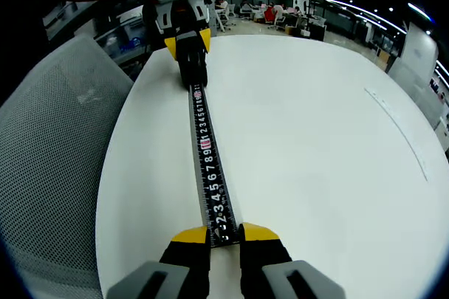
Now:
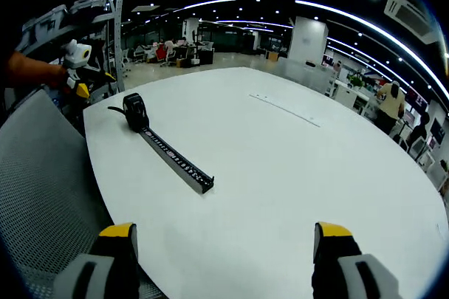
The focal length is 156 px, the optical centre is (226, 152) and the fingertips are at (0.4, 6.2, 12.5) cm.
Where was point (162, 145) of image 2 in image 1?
[202, 123]
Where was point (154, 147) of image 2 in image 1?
[192, 122]
